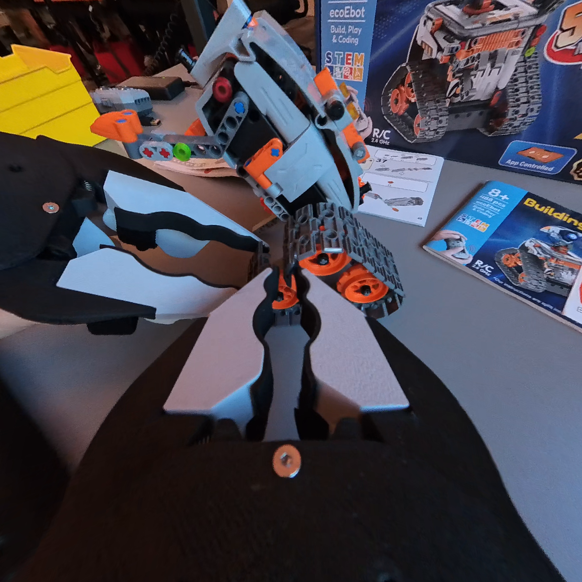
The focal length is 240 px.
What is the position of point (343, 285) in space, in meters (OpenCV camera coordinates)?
(0.034, -0.004, 0.157)

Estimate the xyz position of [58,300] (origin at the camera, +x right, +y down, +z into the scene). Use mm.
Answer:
(-100, 4, 105)

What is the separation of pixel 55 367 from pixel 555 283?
39.7 cm

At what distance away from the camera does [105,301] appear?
0.369ft

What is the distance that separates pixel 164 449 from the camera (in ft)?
0.182

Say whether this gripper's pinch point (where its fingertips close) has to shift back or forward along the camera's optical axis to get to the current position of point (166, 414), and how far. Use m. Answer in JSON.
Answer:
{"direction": "back", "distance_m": 0.090}

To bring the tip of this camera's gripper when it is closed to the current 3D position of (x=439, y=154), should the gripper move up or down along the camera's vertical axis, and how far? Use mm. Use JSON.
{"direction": "up", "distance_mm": 151}

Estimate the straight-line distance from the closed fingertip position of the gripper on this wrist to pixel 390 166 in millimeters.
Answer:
229

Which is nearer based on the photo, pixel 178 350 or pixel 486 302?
pixel 178 350

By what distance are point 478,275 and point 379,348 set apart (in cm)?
17.4

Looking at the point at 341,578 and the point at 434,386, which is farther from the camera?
the point at 434,386

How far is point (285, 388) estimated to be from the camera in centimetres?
16.9

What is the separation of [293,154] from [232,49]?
0.157 ft

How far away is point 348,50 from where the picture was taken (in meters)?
0.262

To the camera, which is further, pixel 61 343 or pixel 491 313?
pixel 61 343

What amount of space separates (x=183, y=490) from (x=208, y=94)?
0.151 metres

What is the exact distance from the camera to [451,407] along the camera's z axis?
6.4 centimetres

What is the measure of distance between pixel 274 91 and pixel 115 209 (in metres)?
0.100

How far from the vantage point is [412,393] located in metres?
0.067

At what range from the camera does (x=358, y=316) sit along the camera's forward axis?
96 mm

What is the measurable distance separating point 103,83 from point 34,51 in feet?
11.407

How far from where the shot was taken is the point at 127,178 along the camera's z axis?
139mm

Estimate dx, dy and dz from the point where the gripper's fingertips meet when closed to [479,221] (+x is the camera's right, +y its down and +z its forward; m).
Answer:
(0.176, -0.051, 0.073)

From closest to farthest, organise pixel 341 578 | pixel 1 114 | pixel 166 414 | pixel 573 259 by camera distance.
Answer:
pixel 341 578, pixel 166 414, pixel 573 259, pixel 1 114

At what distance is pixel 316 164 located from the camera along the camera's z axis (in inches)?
5.26

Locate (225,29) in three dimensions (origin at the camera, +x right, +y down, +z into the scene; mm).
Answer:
(-29, -116, 108)

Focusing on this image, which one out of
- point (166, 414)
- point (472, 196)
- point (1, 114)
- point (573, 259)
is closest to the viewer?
point (166, 414)
